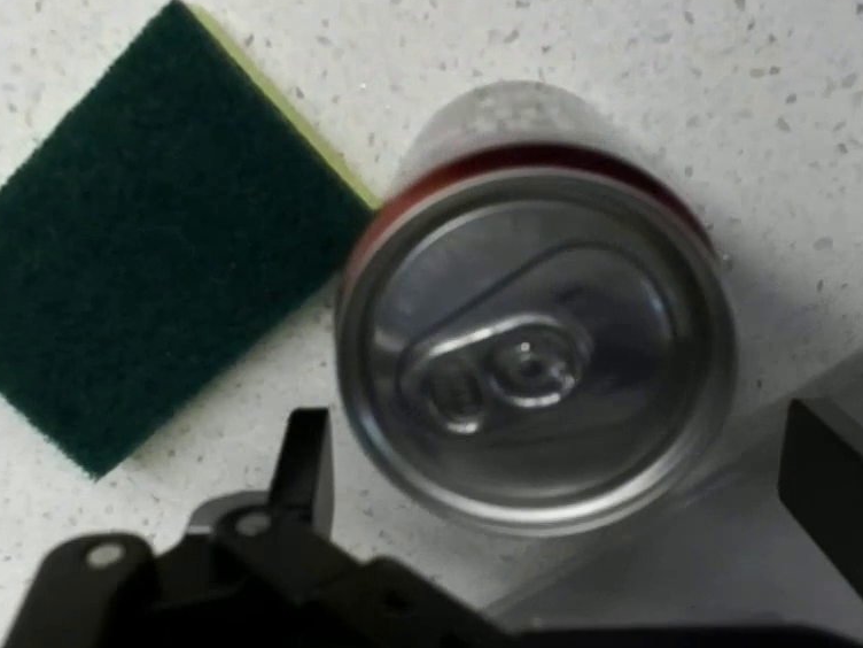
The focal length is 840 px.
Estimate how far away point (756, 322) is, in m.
0.21
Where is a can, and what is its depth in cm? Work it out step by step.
Location: (537, 321)
Edge pixels: (392, 194), (677, 479)
Apparent size = √((677 - 392)² + (479 - 194)²) = 403 px
Real size ≈ 5.7 cm
Distance from the camera = focal length × real size / apparent size = 840 × 5.7 / 403 = 11.9 cm
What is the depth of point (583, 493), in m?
0.12
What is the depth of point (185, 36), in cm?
18.6
